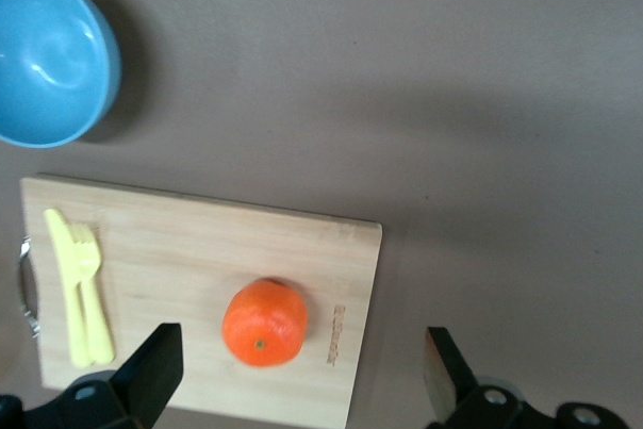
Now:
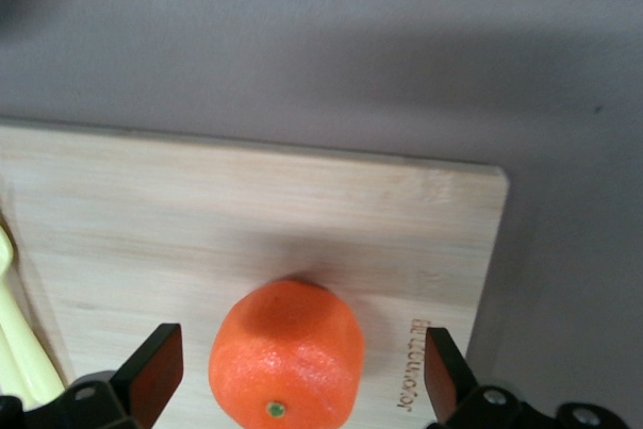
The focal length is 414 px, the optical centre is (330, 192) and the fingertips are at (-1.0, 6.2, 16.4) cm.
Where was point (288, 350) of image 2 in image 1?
[267, 313]
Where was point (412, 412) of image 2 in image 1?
[335, 366]
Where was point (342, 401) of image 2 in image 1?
[294, 343]
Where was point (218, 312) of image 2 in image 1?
[223, 300]
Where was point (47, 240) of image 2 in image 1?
[123, 254]
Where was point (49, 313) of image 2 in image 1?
[114, 301]
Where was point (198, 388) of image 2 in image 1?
[205, 351]
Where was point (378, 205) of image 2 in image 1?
[317, 241]
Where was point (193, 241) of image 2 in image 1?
[213, 257]
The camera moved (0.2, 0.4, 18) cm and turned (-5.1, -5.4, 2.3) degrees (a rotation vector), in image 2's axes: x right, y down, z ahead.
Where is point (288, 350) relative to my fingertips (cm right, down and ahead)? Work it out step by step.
In image 1: (267, 313)
Lens distortion: small
With the camera's turn undone = (267, 313) rotated by (5.1, 5.4, -2.3) degrees = (311, 275)
Shift in y = 275 - 350 = -75 px
Pixels from centre = 275 - 192 = 83 px
Depth = (focal length * move down - pixels from centre * move ahead) / shift = (414 * 0.4 - 83 * 18) / (-75) = (165.6 - 1494) / (-75) = -1328.4 / (-75) = 17.7 cm
Right of the camera = (x - centre x) * depth / focal length = (288 - 330) * 17.7 / 414 = -1.8 cm
Down from the camera = (y - centre y) * depth / focal length = (350 - 192) * 17.7 / 414 = 6.8 cm
From the fingertips = (right, down, depth) - fingertips = (-1.8, 6.8, 17.7) - (-1.0, 6.2, 16.4) = (-0.8, 0.6, 1.3) cm
Between the fingers? maybe
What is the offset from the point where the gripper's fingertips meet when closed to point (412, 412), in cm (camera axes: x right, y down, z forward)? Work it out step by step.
In image 1: (335, 366)
Lens distortion: small
With the camera's turn undone = (335, 366) rotated by (5.1, 5.4, -2.3) degrees = (379, 324)
Shift in y = 324 - 412 = -88 px
Pixels from centre = 324 - 192 = 132 px
Depth = (focal length * move down - pixels from centre * move ahead) / shift = (414 * 0.4 - 132 * 18) / (-88) = (165.6 - 2376) / (-88) = -2210.4 / (-88) = 25.1 cm
Right of the camera = (x - centre x) * depth / focal length = (412 - 330) * 25.1 / 414 = 5.0 cm
Down from the camera = (y - centre y) * depth / focal length = (412 - 192) * 25.1 / 414 = 13.3 cm
From the fingertips = (right, down, depth) - fingertips = (5.0, 13.3, 25.1) - (-1.0, 6.2, 16.4) = (6.0, 7.1, 8.7) cm
Between the fingers? no
